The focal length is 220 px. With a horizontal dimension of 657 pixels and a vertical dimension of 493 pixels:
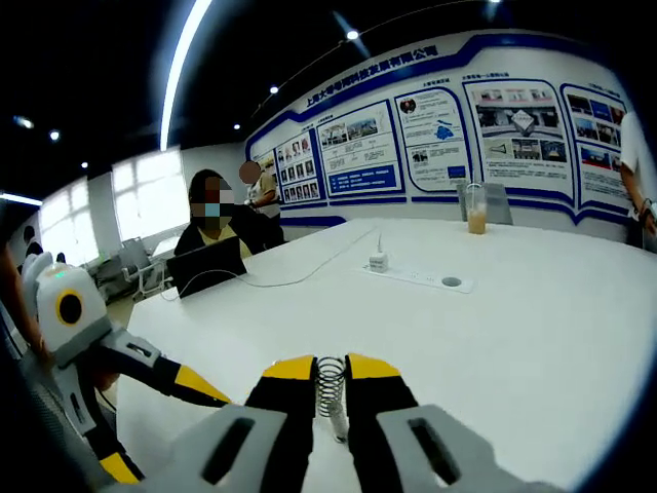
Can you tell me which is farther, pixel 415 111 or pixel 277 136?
pixel 277 136

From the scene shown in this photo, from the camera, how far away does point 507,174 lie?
4.338ft

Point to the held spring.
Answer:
(330,386)

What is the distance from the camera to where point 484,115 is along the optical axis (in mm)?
1247

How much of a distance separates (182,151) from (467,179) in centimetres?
508.6

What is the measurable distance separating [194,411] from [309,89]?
3.449 meters

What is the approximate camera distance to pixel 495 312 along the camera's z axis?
0.836 ft

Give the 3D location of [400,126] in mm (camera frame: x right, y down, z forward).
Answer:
(707, -1315, 1878)

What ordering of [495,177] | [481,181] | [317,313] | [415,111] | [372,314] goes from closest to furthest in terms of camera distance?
[372,314] → [317,313] → [495,177] → [481,181] → [415,111]

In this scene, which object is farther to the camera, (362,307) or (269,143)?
(269,143)

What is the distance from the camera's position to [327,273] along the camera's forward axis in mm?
523

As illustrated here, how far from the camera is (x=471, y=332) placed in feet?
0.772

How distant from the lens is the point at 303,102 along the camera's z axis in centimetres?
263.9

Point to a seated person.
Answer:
(216, 237)

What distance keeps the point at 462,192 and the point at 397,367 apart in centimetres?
140.4

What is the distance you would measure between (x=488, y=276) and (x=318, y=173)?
2915 mm

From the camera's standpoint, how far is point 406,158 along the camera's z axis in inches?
78.73

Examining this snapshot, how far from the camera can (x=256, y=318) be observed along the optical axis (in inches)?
14.39

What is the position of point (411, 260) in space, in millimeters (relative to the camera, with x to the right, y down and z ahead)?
(197, 16, 516)
